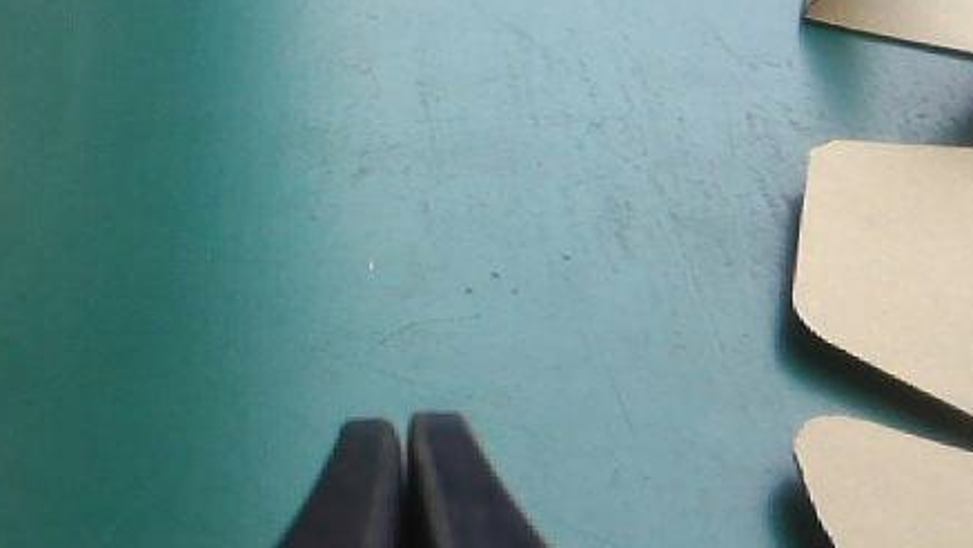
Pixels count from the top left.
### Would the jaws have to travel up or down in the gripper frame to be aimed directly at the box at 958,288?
Go down.

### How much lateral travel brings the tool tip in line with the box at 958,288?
Looks like 8.4 in right.

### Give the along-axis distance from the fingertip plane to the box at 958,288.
The box at 958,288 is 10.9 in ahead.

